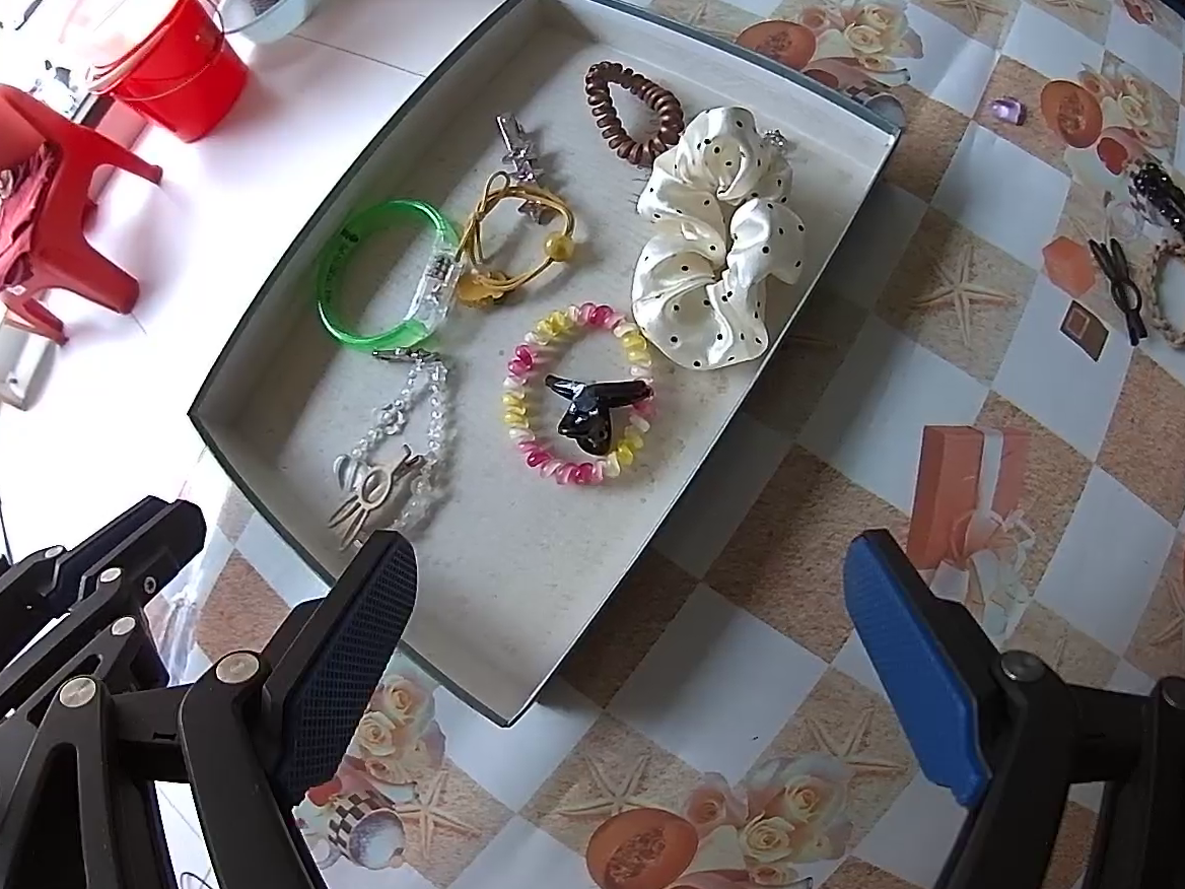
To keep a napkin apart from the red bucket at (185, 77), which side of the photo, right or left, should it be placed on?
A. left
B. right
B.
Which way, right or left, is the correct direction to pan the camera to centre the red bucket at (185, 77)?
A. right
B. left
B.
